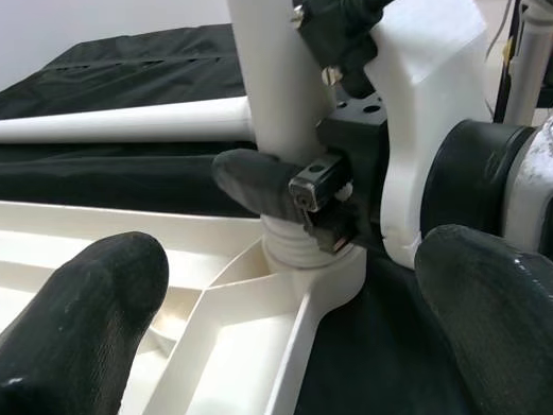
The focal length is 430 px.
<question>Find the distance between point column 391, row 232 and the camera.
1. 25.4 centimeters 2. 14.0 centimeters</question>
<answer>2</answer>
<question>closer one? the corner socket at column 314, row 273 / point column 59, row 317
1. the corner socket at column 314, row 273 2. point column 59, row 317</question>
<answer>2</answer>
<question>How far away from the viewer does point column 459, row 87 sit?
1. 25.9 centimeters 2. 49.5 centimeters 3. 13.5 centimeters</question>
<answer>3</answer>
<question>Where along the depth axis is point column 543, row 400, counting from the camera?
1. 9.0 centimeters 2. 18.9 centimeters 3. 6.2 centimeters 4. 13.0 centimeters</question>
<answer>3</answer>
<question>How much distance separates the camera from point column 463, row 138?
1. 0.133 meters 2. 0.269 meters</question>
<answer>1</answer>
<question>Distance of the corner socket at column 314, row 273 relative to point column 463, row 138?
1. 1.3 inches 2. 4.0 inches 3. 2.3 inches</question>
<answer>2</answer>
